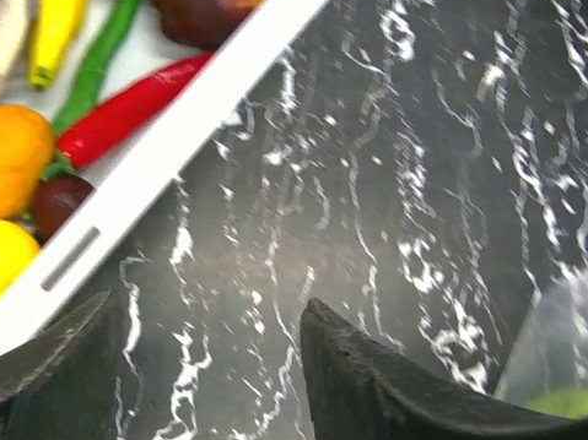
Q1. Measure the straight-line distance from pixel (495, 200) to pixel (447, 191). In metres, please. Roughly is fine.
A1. 0.04m

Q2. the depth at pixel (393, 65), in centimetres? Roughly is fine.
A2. 46cm

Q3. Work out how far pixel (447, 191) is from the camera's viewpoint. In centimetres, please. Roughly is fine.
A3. 45cm

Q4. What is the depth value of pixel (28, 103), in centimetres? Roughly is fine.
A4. 37cm

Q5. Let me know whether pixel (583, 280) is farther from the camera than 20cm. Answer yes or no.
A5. yes

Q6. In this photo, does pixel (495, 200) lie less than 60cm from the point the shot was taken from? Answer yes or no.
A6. yes

